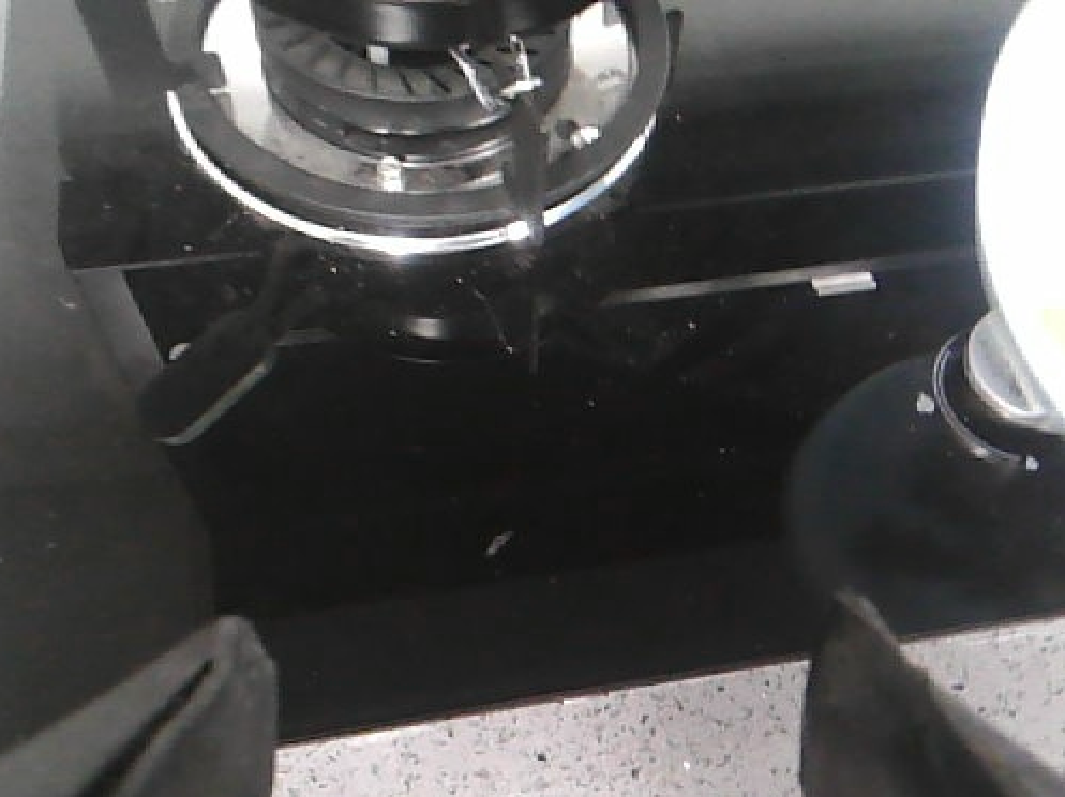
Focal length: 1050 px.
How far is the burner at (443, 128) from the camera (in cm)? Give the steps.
Actual size ≈ 16.2 cm
Edges: (176, 128), (650, 128)
Apparent size = 650 - 176 = 474 px
Distance from the camera = focal length × actual size / apparent size = 1050 × 16.2 / 474 = 35.9 cm
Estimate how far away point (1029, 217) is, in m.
0.258
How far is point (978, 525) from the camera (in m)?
0.307
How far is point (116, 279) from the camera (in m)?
0.337
